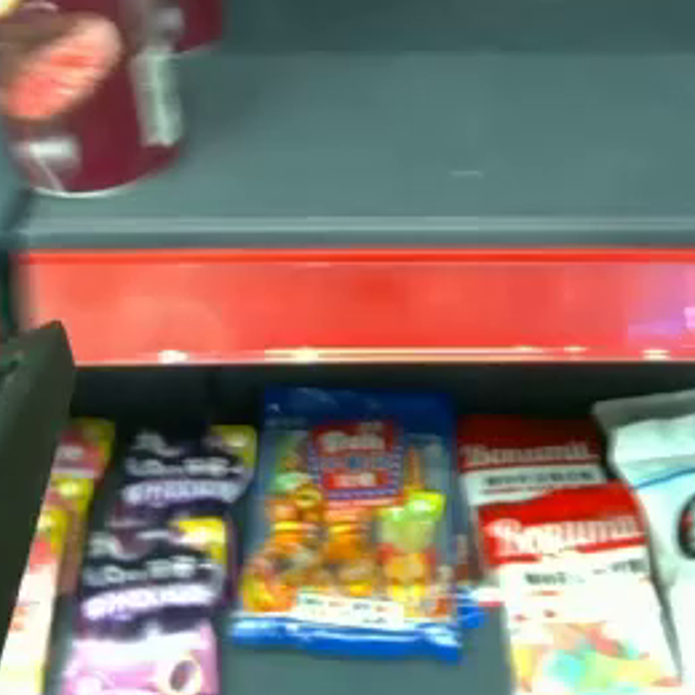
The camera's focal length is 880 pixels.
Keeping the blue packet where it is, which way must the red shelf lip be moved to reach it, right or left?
right
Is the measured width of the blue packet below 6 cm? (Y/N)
N
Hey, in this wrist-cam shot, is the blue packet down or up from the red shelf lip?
down
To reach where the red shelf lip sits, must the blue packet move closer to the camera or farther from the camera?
closer
